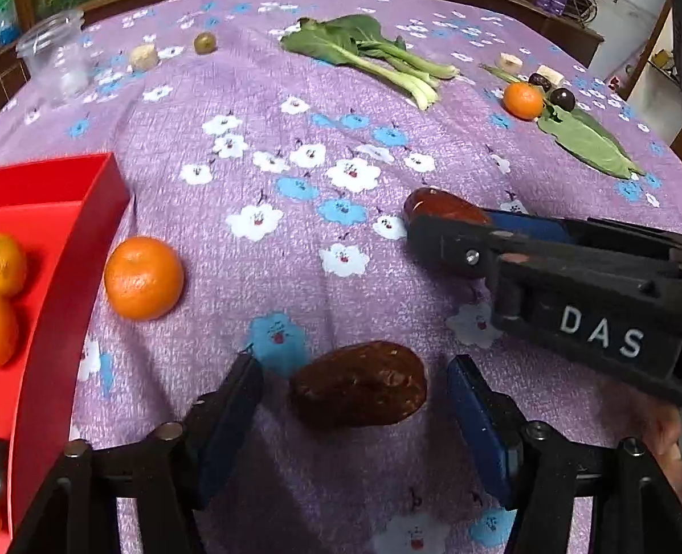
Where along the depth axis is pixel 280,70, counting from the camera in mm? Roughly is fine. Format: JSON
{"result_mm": 255}
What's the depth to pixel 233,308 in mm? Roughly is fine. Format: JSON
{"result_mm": 139}
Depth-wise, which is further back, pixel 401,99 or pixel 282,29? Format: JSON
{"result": "pixel 282,29"}
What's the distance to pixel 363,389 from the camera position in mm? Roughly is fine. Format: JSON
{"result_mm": 102}
